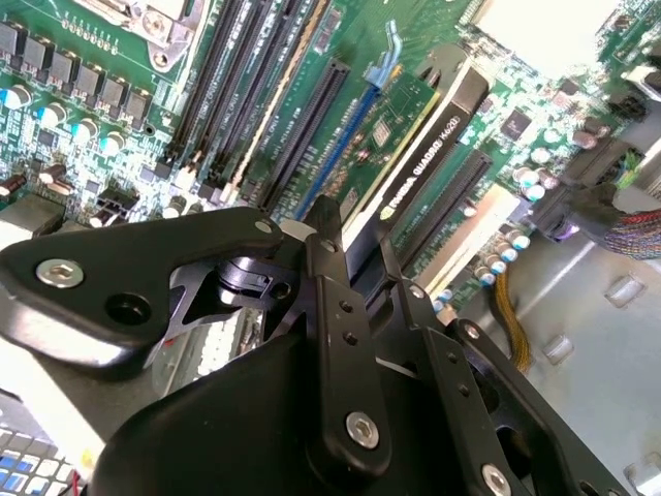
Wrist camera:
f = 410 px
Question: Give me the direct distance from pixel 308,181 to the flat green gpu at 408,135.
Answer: About 84 millimetres

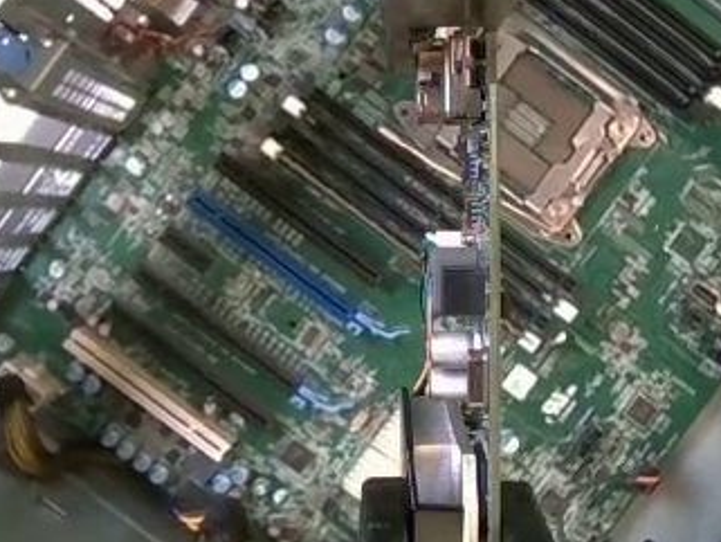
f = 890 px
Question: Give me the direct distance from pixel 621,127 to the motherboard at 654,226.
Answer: About 47 millimetres

